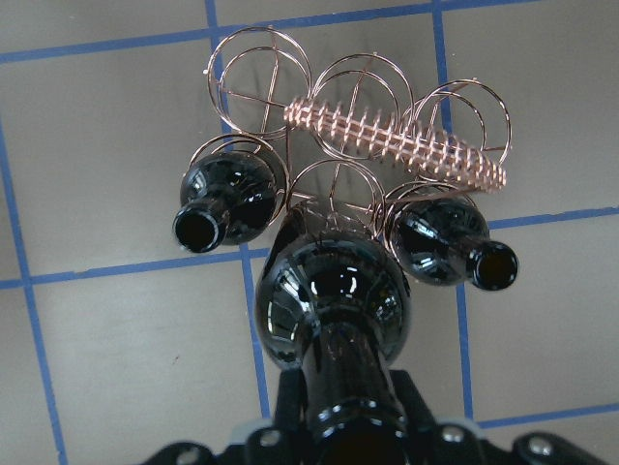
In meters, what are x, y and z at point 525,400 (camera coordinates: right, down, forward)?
(0.249, 0.202, 0.527)

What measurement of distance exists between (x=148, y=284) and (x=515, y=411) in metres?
0.451

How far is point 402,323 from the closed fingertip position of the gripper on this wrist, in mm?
48

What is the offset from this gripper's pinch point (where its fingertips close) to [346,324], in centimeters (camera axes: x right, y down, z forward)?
(0.1, -2.6, 0.1)

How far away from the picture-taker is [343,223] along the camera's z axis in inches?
8.94

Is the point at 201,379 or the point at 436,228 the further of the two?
the point at 201,379

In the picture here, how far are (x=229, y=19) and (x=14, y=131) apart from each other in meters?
0.258

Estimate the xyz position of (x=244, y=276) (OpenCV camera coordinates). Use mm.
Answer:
(-79, 52, 501)

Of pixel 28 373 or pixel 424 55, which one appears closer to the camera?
pixel 424 55

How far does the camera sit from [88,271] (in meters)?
0.496

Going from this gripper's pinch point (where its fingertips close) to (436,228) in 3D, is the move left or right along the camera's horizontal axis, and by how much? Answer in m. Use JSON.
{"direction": "right", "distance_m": 0.077}

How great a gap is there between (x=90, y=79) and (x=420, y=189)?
36.0 cm

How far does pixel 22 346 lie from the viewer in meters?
0.505

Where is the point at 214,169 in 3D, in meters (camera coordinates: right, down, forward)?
(-0.074, -0.044, 0.326)

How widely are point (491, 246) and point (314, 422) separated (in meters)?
0.173

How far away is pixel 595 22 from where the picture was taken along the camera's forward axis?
1.556ft

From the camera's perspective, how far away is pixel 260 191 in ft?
1.069

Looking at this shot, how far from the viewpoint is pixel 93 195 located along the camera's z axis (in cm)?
48.6

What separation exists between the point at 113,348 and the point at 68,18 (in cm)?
35.8

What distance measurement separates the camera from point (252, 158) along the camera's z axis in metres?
0.337

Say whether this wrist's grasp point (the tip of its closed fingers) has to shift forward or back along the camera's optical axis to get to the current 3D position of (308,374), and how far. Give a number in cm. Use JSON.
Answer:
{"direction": "back", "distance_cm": 1.9}

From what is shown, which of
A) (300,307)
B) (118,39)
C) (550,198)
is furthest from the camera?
(550,198)

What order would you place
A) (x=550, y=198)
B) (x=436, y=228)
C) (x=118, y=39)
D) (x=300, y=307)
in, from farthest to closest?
(x=550, y=198), (x=118, y=39), (x=436, y=228), (x=300, y=307)

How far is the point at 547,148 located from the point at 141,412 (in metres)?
0.548

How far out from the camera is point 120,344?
19.97 inches

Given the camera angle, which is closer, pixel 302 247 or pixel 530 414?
pixel 302 247

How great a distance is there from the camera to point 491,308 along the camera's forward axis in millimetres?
512
